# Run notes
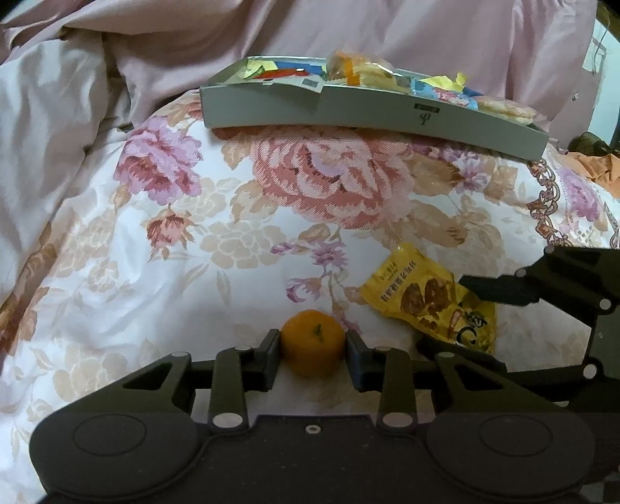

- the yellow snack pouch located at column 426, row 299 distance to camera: 17.7 cm.
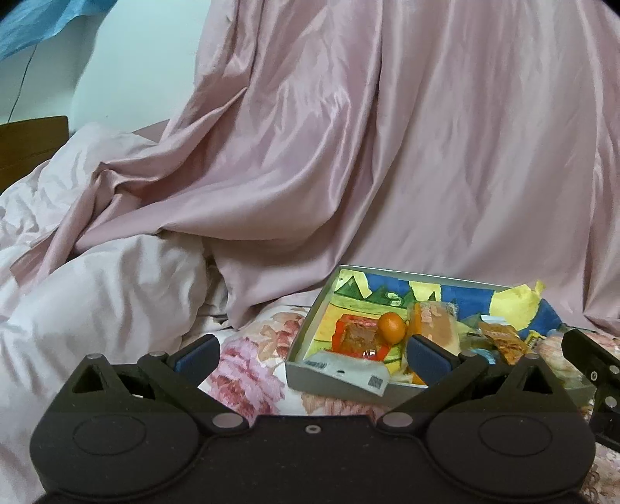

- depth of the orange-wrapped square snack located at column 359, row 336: 29.0 cm.
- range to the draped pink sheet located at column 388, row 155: 40.0 cm.
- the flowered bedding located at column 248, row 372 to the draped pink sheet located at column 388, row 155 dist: 35.3 cm.
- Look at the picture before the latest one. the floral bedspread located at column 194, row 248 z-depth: 20.8 cm.
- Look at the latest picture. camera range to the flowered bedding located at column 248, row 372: 30.9 cm.
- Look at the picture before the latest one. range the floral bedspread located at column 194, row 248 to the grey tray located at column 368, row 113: 17.3 cm.
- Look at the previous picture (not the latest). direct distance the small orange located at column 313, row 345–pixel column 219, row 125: 18.5 cm.
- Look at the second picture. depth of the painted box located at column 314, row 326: 34.1 cm.
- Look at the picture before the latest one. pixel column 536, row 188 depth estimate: 24.5 cm.
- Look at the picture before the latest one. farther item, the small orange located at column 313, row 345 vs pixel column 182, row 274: Pixel column 182, row 274.
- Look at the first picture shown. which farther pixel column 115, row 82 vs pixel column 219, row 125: Pixel column 115, row 82.
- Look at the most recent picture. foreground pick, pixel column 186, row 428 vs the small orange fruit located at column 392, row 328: Pixel column 186, row 428.
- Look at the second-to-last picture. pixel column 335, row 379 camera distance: 15.2 cm.
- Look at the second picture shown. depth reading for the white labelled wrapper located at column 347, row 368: 23.7 cm.
